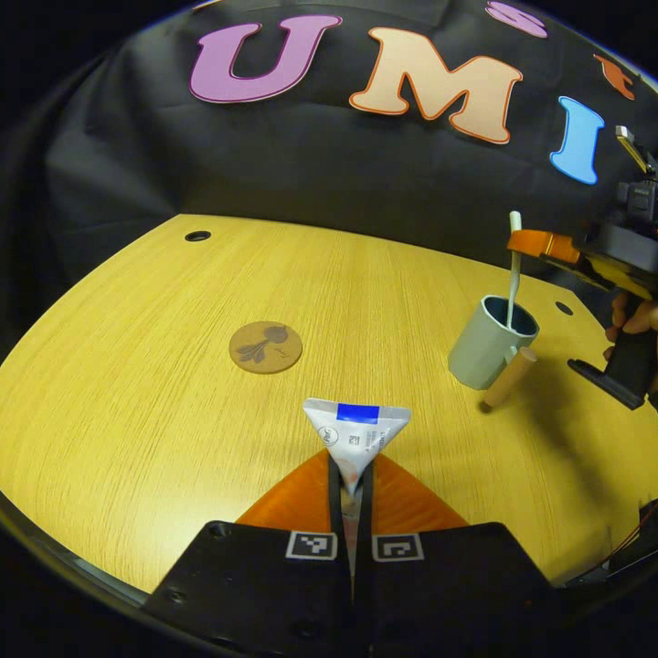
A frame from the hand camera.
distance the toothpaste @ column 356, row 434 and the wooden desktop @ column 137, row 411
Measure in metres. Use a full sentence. The estimated distance from the wooden desktop @ column 137, row 411 to the toothpaste @ column 356, row 434 is 0.235 metres.
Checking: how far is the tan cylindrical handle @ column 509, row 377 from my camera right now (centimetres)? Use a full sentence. Relative to the camera, the tan cylindrical handle @ column 509, row 377 sits at a depth of 25.2 centimetres.
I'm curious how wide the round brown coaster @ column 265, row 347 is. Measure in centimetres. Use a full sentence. A grasp on the round brown coaster @ column 265, row 347 requires a jaw opening of about 8.4 centimetres.
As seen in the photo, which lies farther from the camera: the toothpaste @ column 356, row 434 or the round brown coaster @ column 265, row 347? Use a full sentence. Of the toothpaste @ column 356, row 434 and the round brown coaster @ column 265, row 347, the more distant from the viewpoint is the round brown coaster.
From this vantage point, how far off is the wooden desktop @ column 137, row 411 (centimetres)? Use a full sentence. Seen from the camera, the wooden desktop @ column 137, row 411 lies at a depth of 21.8 centimetres.
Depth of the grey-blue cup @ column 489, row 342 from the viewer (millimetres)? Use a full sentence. The estimated depth of the grey-blue cup @ column 489, row 342 from the camera is 280 millimetres.
